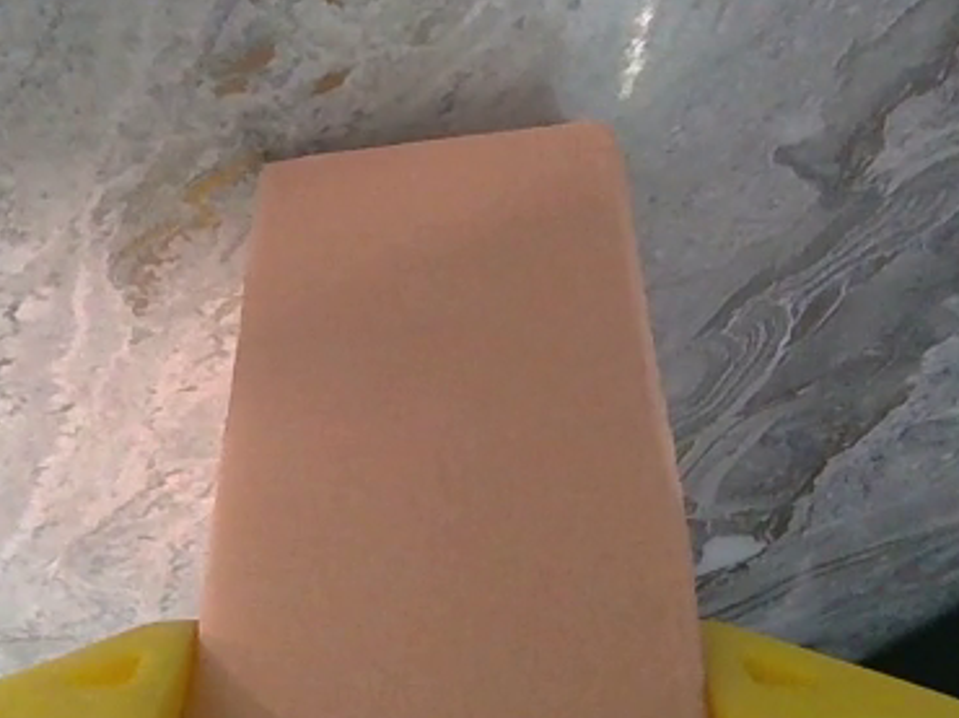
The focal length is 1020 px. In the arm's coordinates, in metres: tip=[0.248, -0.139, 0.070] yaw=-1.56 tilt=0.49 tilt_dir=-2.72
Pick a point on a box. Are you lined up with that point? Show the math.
Box: at (447, 530)
Going straight down, the gripper lands at: (333, 213)
Gap right in the image: about 0.002 m
Gap up in the image: about 0.017 m (measured in the arm's xy plane; from this camera angle, the point appears below the landing spot)
Image right, in the arm's axes = (cos(yaw), sin(yaw)) = (cos(-1.56), sin(-1.56)) = (0.011, -1.000)
Image up, in the arm's axes = (-sin(yaw), cos(yaw)) = (1.000, 0.011)
Move = gap right * image right + gap up * image up = 0.002 * (0.011, -1.000) + 0.017 * (1.000, 0.011) = (0.017, -0.002) m
Target = tip + move = (0.248, -0.139) + (0.017, -0.002) = (0.265, -0.141) m
Distance to move = sqrt(0.017^2 + (-0.002)^2) = 0.017 m
Lined up (within 0.02 m)? 0.017 < 0.02, so yes
